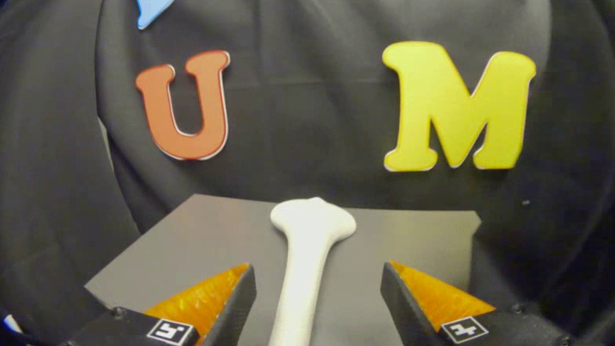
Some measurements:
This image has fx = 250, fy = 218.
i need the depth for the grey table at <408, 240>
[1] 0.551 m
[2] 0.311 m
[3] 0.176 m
[2] 0.311 m
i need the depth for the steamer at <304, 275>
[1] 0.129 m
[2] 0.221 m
[2] 0.221 m
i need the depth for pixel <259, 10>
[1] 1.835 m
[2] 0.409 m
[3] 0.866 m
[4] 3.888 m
[2] 0.409 m
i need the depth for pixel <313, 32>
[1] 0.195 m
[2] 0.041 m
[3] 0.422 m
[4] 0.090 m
[3] 0.422 m
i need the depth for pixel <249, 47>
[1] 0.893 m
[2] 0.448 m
[2] 0.448 m
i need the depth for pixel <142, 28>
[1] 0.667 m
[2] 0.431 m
[2] 0.431 m
